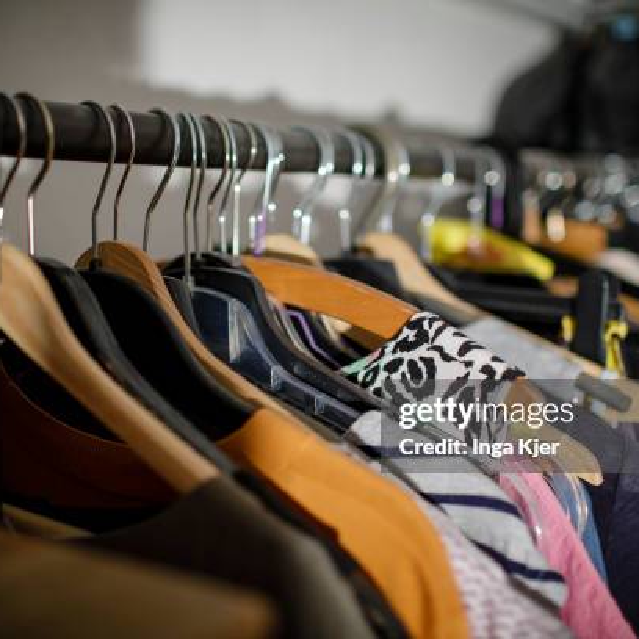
Estimate, in the real 3D scene, the distance from the black and white patterned garment at pixel <436, 370> to the black plastic hanger at pixel <160, 342>. Answer in centimeters.
20.5 cm
